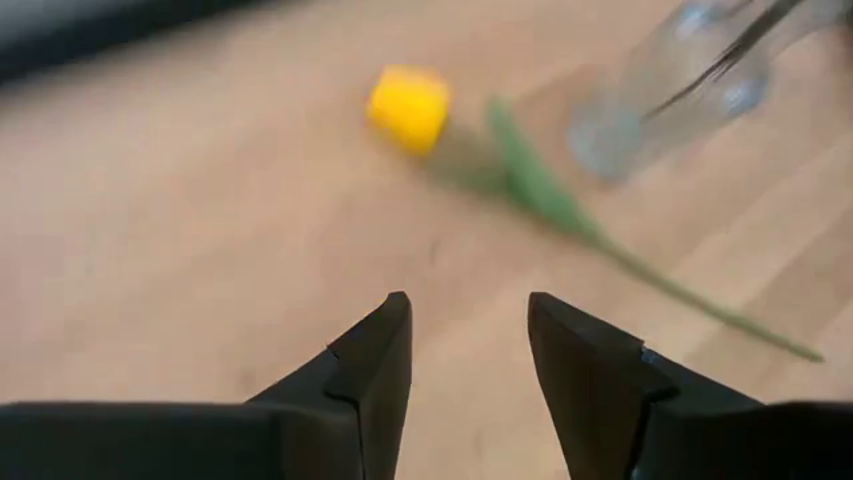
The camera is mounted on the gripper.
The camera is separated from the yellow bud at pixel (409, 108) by 0.22 m.
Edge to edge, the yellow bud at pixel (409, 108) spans 0.04 m.
